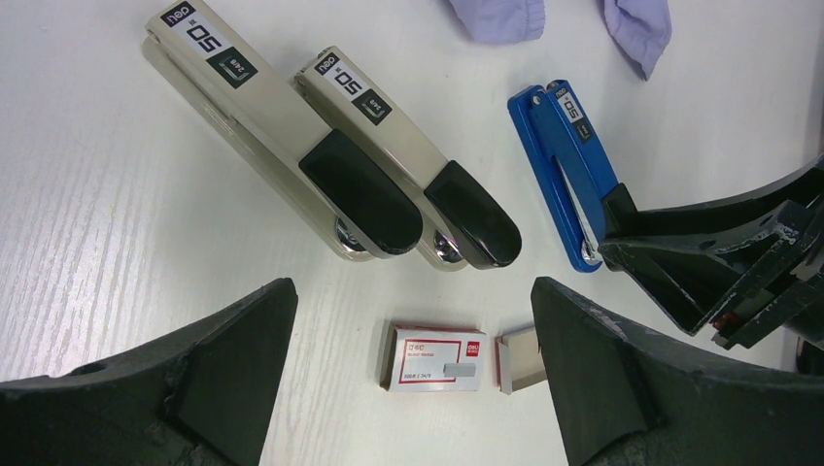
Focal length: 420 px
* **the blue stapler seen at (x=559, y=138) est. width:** 1.9 in.
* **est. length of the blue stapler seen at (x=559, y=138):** 4.6 in.
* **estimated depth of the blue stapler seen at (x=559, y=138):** 11.0 in.
